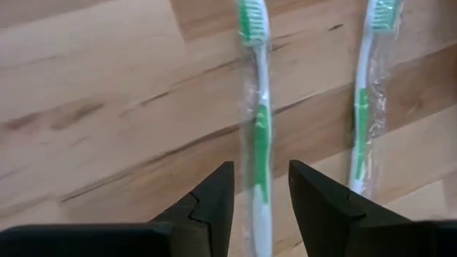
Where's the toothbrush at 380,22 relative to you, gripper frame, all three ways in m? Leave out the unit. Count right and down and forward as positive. 0.079, -0.064, 0.075
